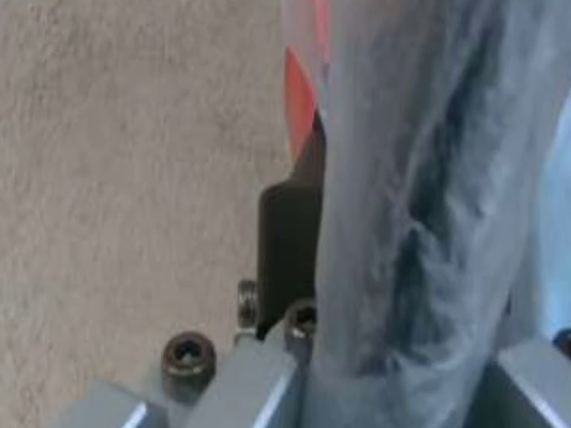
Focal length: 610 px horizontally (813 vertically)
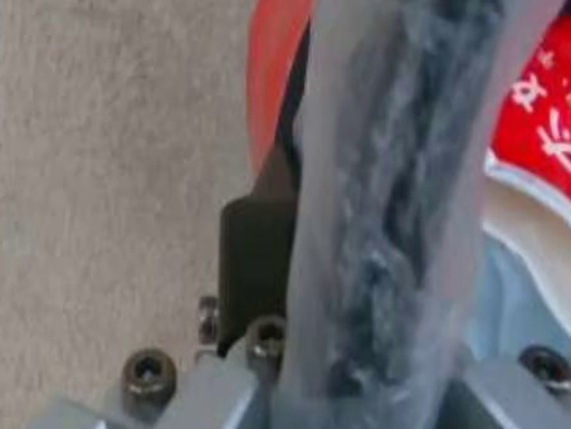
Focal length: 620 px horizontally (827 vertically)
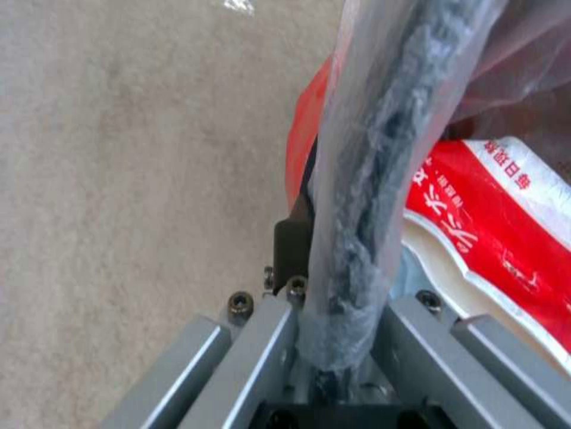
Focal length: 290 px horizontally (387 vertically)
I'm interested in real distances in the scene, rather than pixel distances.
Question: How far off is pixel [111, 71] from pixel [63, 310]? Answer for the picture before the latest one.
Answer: It comes to 113 mm.

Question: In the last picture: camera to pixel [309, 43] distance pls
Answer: Its depth is about 399 mm.

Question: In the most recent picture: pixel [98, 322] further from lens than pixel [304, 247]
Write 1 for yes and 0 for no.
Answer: 1

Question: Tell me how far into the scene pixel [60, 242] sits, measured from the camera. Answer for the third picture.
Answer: I'd say 361 mm.

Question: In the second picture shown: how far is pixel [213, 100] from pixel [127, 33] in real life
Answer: About 61 mm, straight-line.

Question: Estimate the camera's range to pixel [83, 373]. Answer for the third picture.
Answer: Approximately 356 mm.

